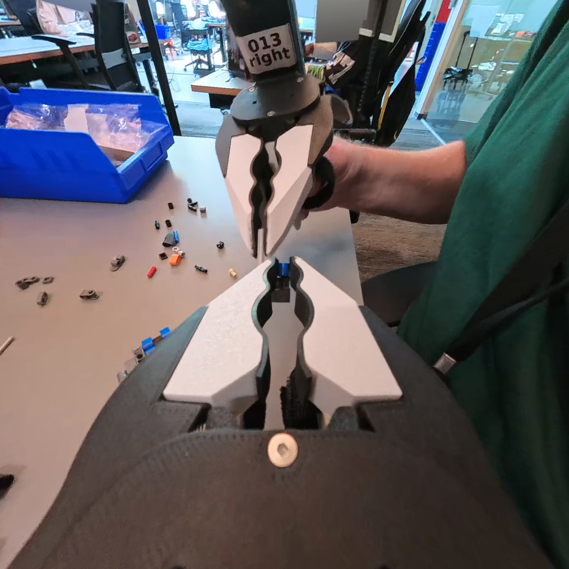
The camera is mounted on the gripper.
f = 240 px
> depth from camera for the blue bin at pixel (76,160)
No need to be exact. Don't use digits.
three hundred nineteen millimetres
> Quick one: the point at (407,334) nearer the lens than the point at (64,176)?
yep
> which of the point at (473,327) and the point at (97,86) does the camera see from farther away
the point at (97,86)
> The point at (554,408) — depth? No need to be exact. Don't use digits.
one hundred eighteen millimetres
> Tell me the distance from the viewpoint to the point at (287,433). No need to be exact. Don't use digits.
fifty-two millimetres
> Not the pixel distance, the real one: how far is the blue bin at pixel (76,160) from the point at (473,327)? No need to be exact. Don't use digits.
four hundred seventy-four millimetres
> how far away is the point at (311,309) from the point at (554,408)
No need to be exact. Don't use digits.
one hundred thirty-six millimetres
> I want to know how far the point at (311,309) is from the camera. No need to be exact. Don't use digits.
ninety-three millimetres
